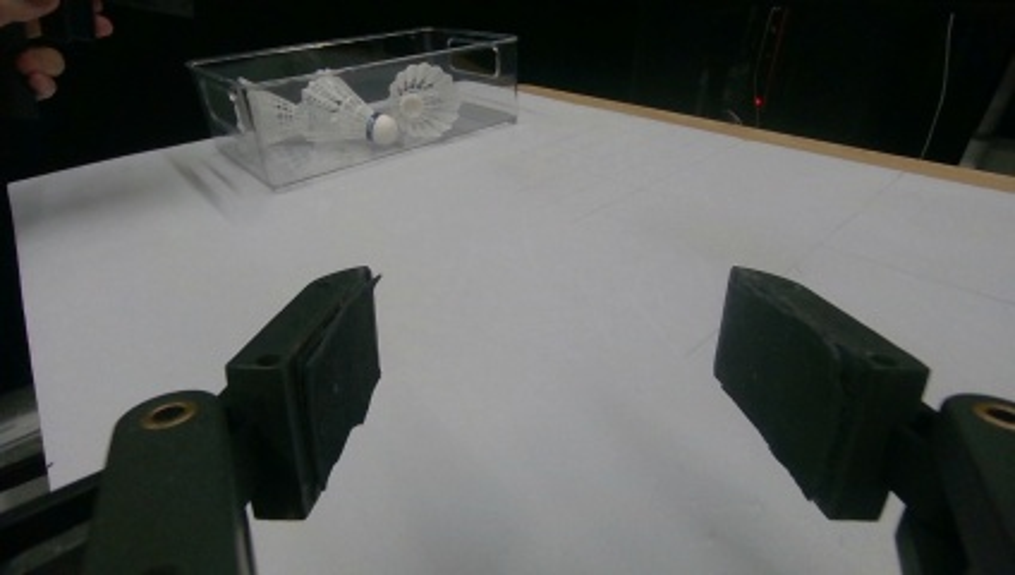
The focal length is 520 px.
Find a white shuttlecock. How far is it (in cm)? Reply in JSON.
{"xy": [424, 101], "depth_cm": 43.6}
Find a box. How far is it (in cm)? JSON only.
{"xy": [321, 106], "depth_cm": 38.2}
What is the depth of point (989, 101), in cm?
121.1
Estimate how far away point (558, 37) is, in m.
1.127
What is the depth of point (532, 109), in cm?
55.3
